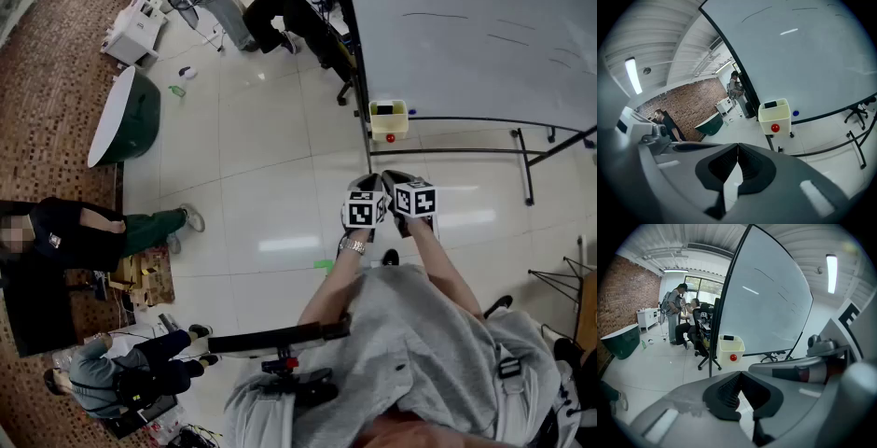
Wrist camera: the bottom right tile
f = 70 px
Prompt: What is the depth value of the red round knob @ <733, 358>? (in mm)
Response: Approx. 330 mm

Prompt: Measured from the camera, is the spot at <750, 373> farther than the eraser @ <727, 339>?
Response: No

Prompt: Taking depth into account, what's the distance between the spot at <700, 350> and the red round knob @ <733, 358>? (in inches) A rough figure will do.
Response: Approx. 36 in

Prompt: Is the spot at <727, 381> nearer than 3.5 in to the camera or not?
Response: Yes

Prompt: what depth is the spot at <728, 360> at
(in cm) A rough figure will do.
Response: Approx. 35 cm

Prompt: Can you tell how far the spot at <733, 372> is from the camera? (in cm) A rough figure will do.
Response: Approx. 9 cm

